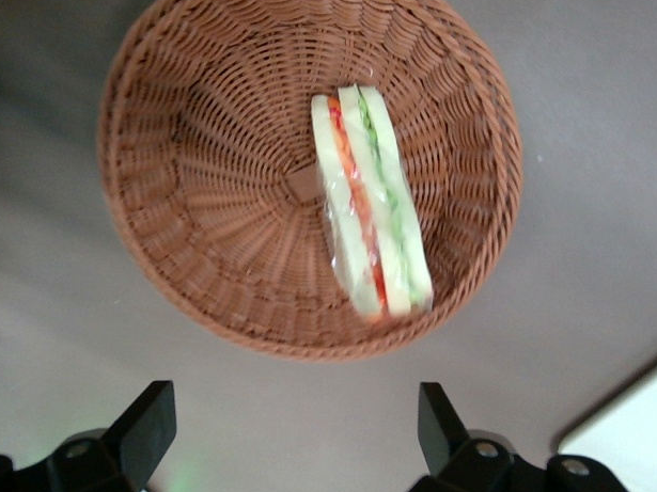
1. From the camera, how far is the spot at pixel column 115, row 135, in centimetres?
28.5 centimetres
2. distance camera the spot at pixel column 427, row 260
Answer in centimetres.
33.8 centimetres
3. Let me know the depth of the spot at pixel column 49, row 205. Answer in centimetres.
37.4 centimetres
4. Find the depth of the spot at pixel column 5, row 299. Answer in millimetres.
429 millimetres
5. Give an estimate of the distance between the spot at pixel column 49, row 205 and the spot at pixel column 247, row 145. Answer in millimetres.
202 millimetres
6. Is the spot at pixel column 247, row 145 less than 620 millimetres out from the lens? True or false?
True
